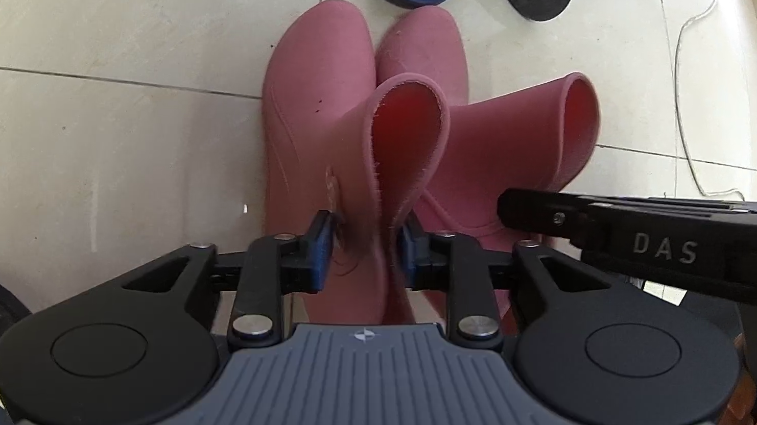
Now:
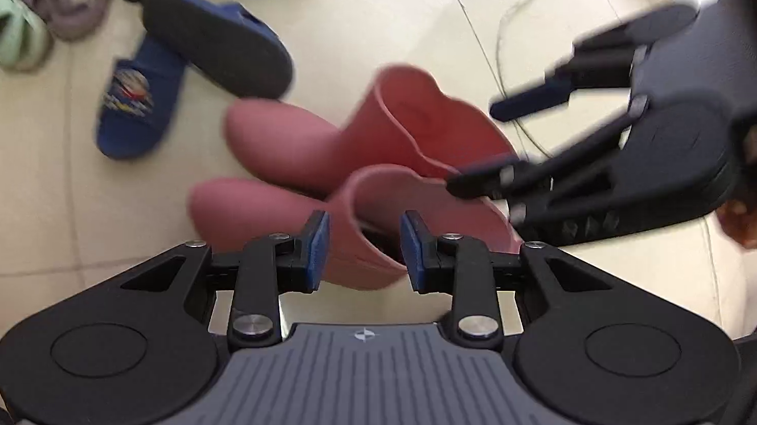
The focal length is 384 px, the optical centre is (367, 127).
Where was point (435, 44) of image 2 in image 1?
[643, 23]
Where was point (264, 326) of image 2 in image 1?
on the gripper
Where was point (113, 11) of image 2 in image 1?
out of view
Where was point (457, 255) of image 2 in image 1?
on the gripper
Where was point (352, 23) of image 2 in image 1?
out of view
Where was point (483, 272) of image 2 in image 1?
on the gripper
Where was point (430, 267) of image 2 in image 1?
on the gripper
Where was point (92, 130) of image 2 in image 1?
out of view
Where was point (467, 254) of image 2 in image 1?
on the gripper
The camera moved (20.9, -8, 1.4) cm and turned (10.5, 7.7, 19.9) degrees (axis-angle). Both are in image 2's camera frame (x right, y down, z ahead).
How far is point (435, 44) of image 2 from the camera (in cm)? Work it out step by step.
Match in image 1: (643, 23)
Lens distortion: too large to triangulate
Estimated depth ≈ 56.3 cm
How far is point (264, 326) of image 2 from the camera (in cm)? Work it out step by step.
Match in image 1: it moves with the camera, so can't triangulate
Estimated depth ≈ 6.1 cm
